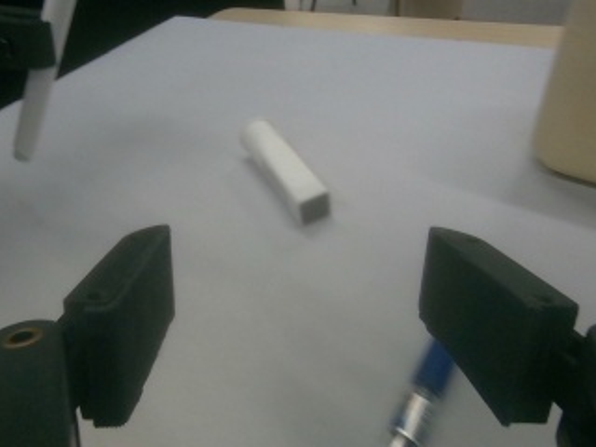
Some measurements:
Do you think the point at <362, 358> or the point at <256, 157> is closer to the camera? The point at <362, 358>.
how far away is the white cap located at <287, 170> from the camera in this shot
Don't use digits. Twenty-four centimetres.
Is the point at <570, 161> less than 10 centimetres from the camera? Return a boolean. False
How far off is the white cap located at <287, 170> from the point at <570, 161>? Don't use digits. Fourteen centimetres.
